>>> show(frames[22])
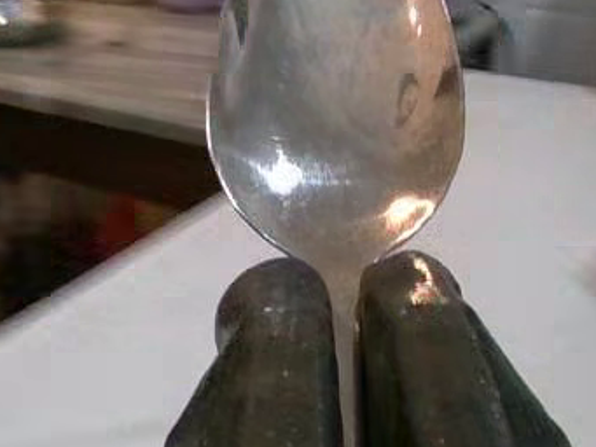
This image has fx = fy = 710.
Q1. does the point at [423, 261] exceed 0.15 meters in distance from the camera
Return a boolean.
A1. false

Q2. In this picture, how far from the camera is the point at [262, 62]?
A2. Roughly 0.119 meters from the viewpoint.

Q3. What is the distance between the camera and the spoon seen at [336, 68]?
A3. The spoon seen at [336, 68] sits about 0.117 meters away.

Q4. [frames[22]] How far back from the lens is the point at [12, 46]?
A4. Looks like 0.798 meters.

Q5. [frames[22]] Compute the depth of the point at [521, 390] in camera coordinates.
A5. Depth: 0.070 meters.

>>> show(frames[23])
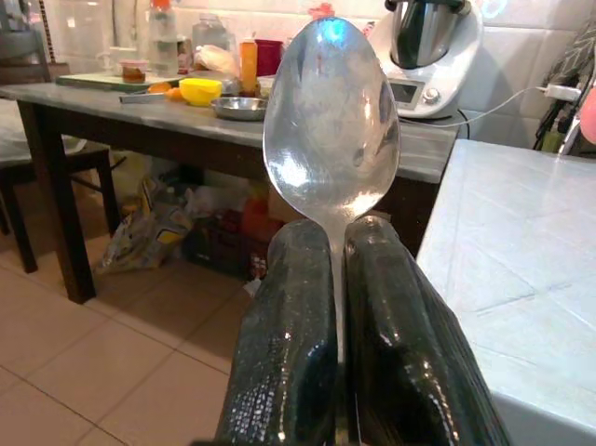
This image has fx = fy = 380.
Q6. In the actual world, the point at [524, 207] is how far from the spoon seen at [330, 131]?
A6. Around 0.441 meters.

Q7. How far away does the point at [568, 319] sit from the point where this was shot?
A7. Close to 0.256 meters.

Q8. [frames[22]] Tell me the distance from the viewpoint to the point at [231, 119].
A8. It's 0.121 meters away.

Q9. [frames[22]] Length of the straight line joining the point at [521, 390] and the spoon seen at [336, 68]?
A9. Straight line: 0.064 meters.

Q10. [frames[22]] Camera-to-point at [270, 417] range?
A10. 0.063 meters from the camera.

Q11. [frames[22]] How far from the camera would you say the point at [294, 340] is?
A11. Somewhere near 0.073 meters.

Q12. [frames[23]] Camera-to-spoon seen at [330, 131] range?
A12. The depth is 0.115 meters.

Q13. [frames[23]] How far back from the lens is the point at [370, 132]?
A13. It's 0.115 meters away.

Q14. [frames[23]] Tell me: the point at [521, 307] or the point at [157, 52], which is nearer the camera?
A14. It's the point at [521, 307].

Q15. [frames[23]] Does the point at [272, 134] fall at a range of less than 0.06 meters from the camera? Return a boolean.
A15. false

